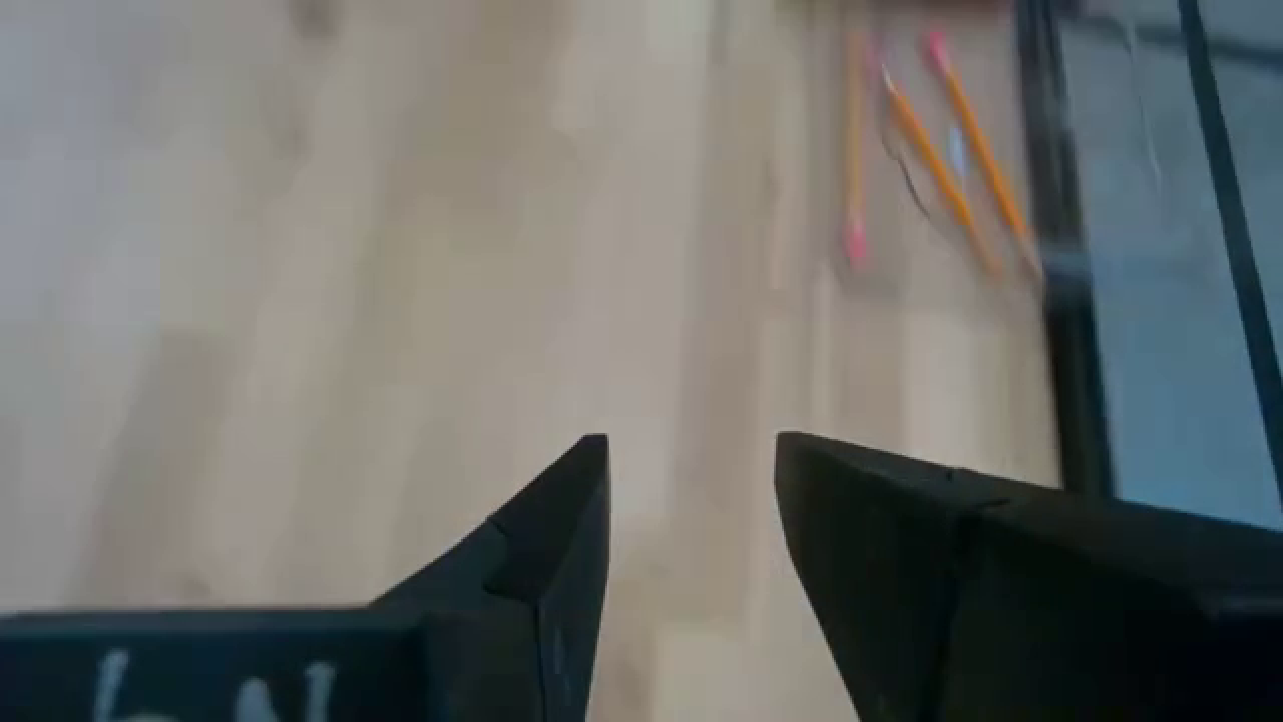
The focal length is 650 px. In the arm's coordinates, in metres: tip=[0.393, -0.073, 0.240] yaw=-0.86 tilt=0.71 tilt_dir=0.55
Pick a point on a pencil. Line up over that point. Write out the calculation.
Pencil: pixel (995, 179)
Going straight down, the gripper lands at: (592, 549)
Offset right in the image ≈ 0.269 m
Offset up in the image ≈ 0.246 m
Image right, in the arm's axes = (cos(yaw), sin(yaw)) = (cos(-0.86), sin(-0.86)) = (0.652, -0.758)
Image up, in the arm's axes = (-sin(yaw), cos(yaw)) = (0.758, 0.652)
Move = offset right · image right + offset up · image up = 0.269 · (0.652, -0.758) + 0.246 · (0.758, 0.652) = (0.362, -0.044) m
Target = tip + move = (0.393, -0.073) + (0.362, -0.044) = (0.755, -0.117) m
Distance to move = √(0.362² + (-0.044)²) = 0.365 m
Already lined up (within 0.02 m)? 0.365 ≥ 0.02, so no
